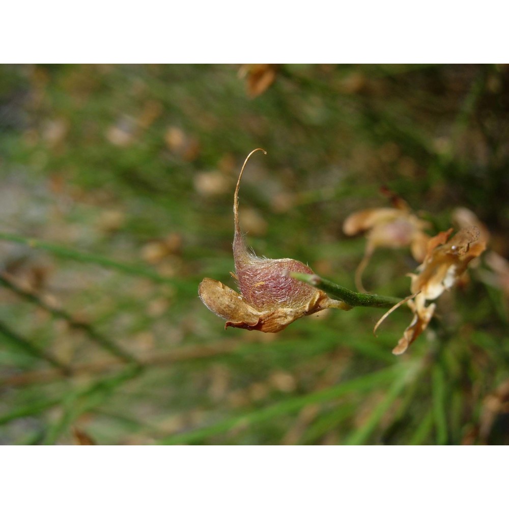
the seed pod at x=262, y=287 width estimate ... 11 mm
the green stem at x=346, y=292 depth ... 76 mm
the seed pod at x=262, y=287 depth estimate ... 83 mm
